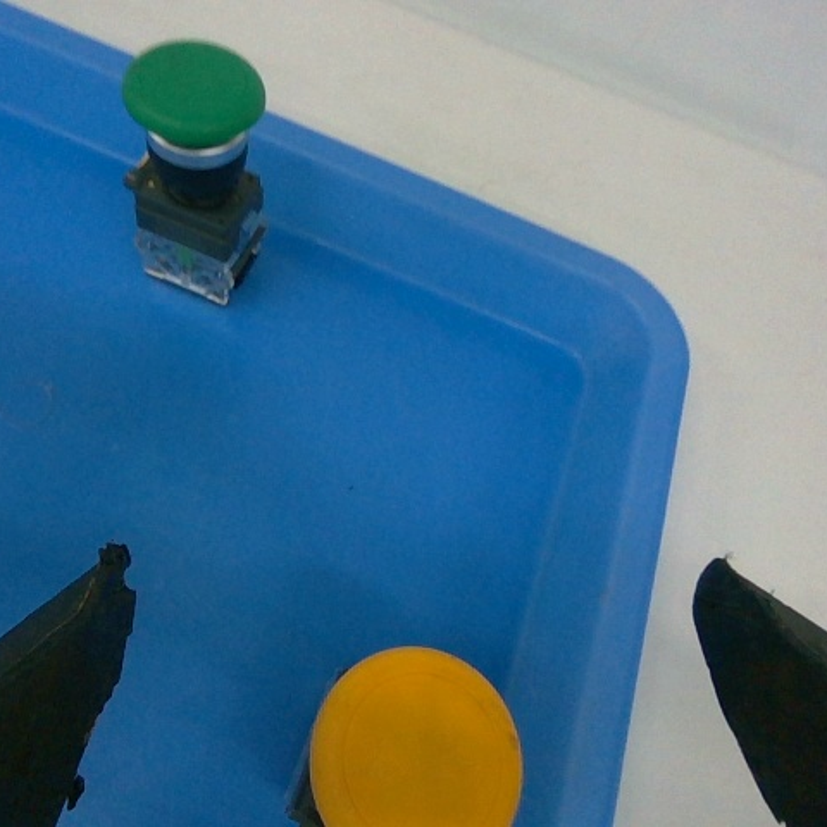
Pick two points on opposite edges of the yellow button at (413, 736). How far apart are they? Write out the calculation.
Physical size: about 3.7 cm
Endpoints: (310, 736), (519, 736)
Size in the image = 519 - 310 = 209 px
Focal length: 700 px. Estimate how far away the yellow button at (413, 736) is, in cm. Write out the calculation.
Depth = focal length * physical size / size in the image = 700 * 3.7 / 209 = 12.4 cm
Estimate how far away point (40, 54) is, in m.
0.249
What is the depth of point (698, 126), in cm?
35.1
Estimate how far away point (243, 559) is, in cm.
20.5
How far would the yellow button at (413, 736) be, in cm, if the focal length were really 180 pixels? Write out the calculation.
Depth = focal length * physical size / size in the image = 180 * 3.7 / 209 = 3.2 cm
